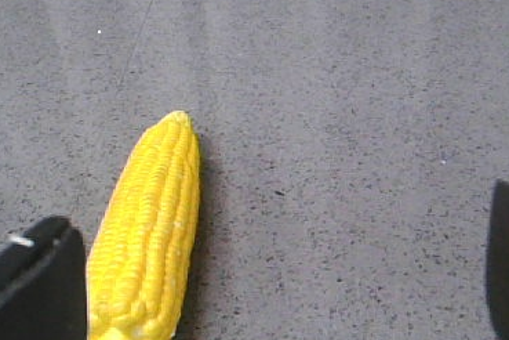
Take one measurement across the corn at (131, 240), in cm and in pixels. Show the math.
Real size ≈ 4.5 cm
Edge pixels: (99, 235), (191, 251)
Size in the image = √((191 − 99)² + (251 − 235)²) = 93 px
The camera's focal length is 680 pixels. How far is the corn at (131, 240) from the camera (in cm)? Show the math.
Depth = focal length × real size / size in the image = 680 × 4.5 / 93 = 32.9 cm
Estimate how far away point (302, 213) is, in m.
0.394
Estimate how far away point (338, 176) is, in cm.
42.1
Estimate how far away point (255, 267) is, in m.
0.361
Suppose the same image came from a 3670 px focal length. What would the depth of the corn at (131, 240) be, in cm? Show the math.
Depth = focal length × real size / size in the image = 3670 × 4.5 / 93 = 177.6 cm
